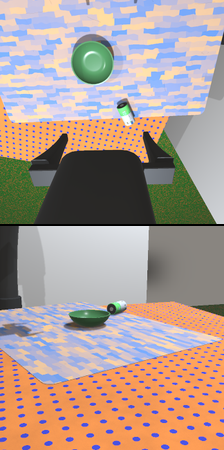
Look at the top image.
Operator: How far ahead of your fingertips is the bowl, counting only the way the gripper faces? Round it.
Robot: 28 cm.
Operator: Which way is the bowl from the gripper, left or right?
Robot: Left.
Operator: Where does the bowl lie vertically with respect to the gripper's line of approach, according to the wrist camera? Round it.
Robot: 4 cm up.
